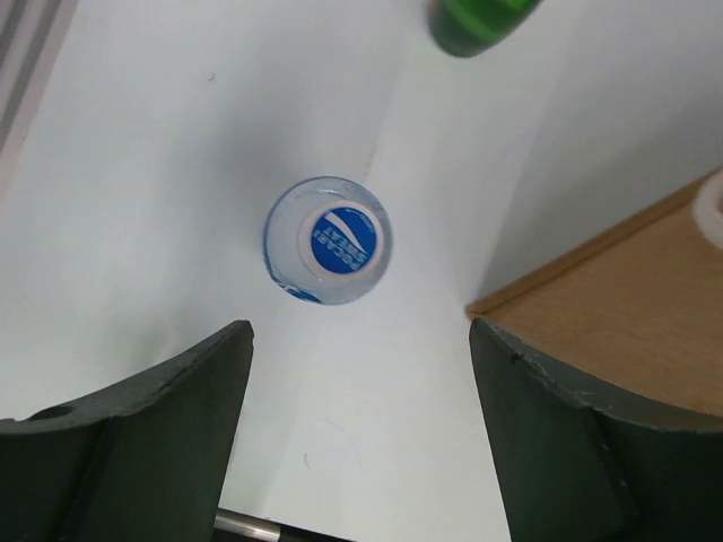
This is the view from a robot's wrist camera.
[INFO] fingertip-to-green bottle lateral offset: Right by 3.0 inches
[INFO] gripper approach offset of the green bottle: 10.4 inches
